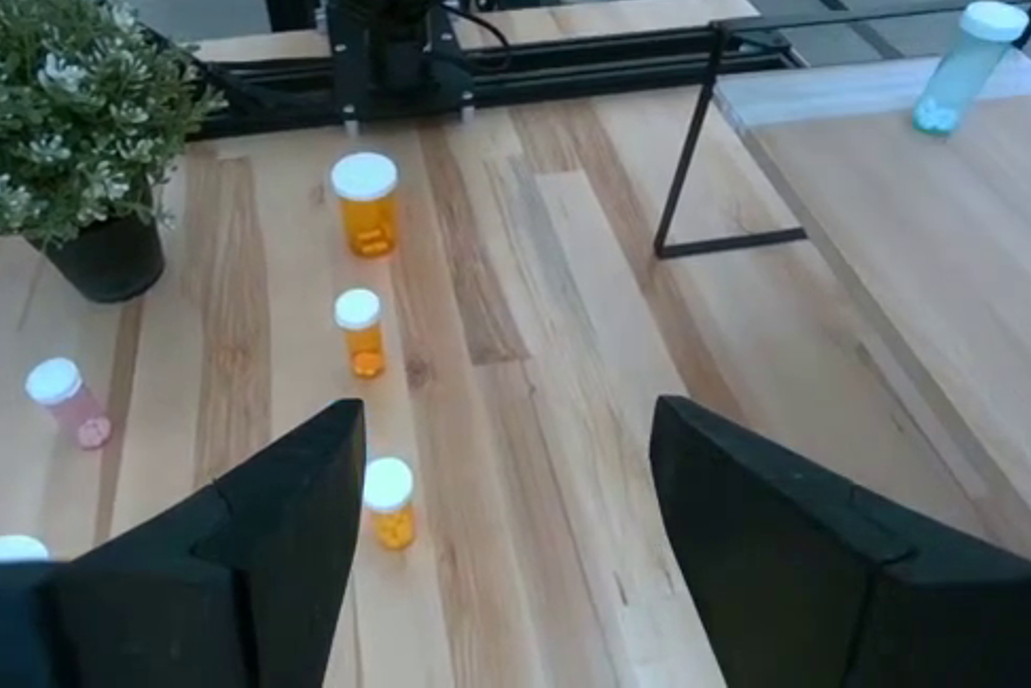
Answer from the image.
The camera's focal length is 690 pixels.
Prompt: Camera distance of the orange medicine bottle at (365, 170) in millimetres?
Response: 484 mm

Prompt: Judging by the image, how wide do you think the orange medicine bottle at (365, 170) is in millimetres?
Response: 38 mm

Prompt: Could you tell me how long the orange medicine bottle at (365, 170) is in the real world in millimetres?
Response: 75 mm

